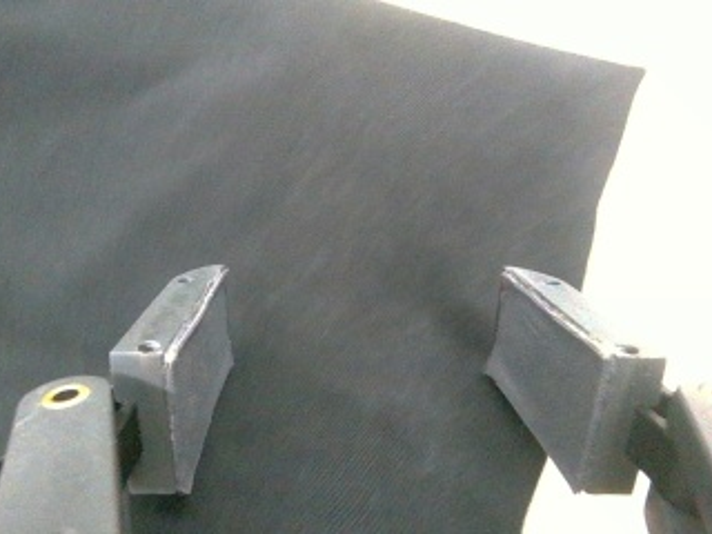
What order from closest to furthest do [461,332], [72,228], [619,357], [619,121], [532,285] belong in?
[619,357], [532,285], [461,332], [72,228], [619,121]

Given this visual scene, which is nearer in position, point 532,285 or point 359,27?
point 532,285

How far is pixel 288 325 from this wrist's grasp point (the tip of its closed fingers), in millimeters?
19

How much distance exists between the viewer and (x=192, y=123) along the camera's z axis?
165 millimetres

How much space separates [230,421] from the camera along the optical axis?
96 mm

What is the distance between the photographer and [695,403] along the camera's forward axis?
6.5 cm

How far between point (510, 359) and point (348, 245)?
0.183 ft

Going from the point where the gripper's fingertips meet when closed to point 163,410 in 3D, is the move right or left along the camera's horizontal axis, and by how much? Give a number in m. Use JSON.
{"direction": "left", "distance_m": 0.028}

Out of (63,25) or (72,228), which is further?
(63,25)

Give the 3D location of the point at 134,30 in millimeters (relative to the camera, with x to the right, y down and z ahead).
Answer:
(-86, -92, 181)

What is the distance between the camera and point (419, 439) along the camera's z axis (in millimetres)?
94

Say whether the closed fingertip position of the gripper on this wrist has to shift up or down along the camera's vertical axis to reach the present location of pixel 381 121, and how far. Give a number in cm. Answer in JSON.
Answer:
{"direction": "up", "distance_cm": 5.7}

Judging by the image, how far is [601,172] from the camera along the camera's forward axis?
0.500 ft

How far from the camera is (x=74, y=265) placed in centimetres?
12.8

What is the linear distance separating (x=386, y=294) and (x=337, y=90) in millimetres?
87

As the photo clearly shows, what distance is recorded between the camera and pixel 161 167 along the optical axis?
156 millimetres

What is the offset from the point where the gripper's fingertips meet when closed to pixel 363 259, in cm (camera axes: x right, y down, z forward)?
(0.2, -0.9, 1.9)

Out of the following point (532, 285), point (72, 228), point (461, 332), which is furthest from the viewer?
point (72, 228)

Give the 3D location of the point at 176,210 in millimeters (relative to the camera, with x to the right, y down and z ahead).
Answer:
(-55, -17, 145)

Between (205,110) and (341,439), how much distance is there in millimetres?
126

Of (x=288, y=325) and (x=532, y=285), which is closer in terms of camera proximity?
(x=532, y=285)

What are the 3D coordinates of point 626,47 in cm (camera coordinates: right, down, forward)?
(9.9, -8.1, 18.5)

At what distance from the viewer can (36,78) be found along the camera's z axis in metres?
0.169

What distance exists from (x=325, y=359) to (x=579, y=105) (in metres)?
0.130

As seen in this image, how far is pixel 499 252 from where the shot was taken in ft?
0.448

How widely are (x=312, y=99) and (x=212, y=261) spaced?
0.074m

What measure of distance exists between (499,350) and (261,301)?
0.058 metres
